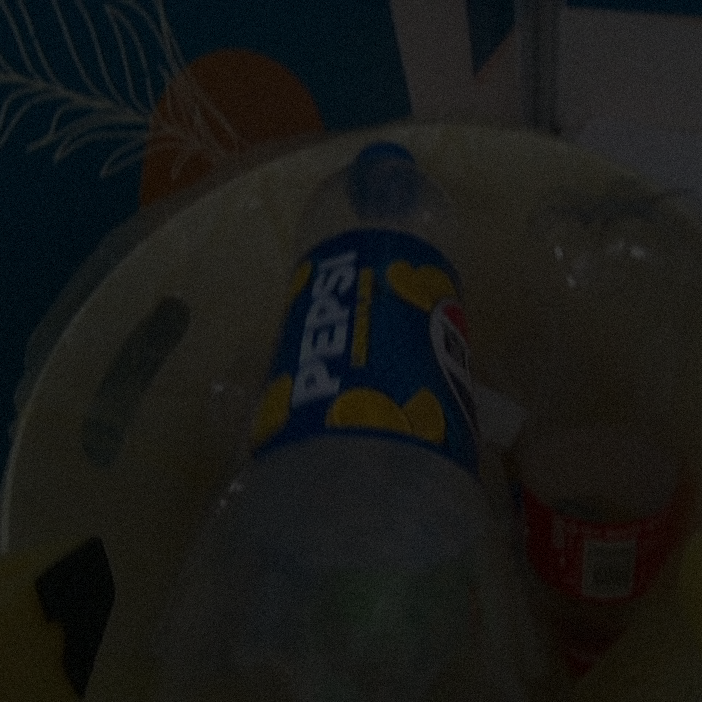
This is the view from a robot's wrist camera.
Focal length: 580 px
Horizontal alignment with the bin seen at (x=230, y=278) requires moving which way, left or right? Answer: left
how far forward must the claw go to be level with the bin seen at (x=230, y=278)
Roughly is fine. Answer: 9 inches
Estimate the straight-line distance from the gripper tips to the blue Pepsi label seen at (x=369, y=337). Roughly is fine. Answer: 3 inches
